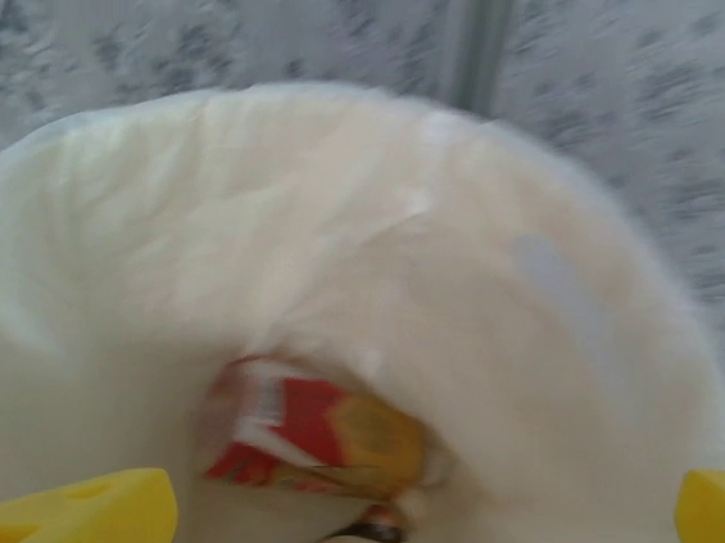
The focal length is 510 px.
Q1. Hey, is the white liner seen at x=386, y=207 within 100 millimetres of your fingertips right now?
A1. No.

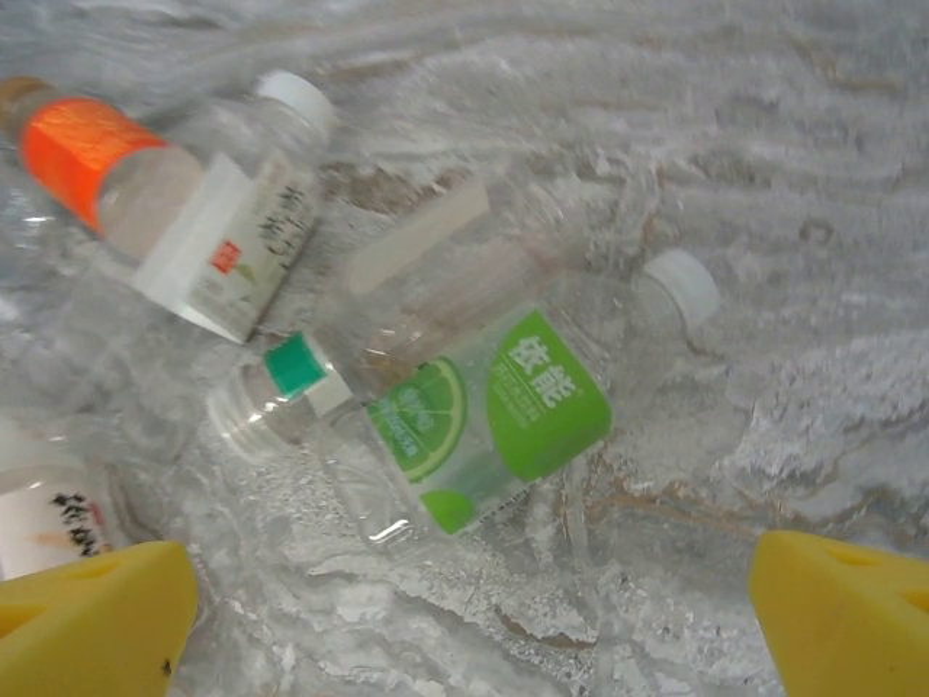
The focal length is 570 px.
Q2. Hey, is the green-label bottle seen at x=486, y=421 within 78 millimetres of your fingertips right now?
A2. No.

